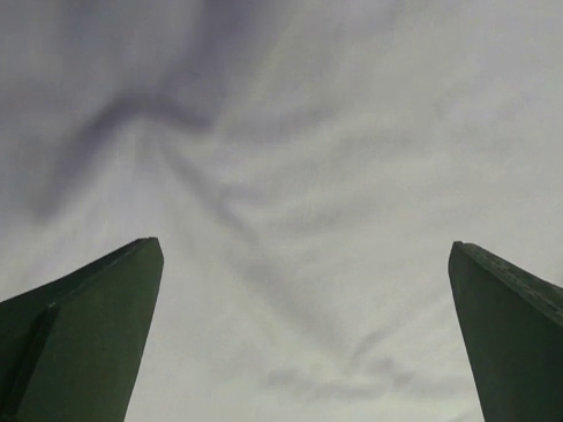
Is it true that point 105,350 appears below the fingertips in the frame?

Yes.

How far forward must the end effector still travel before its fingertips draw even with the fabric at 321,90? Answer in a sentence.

The approach depth from the fingertips to the fabric at 321,90 is about 7.7 cm.

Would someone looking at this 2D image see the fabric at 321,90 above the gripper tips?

Yes.

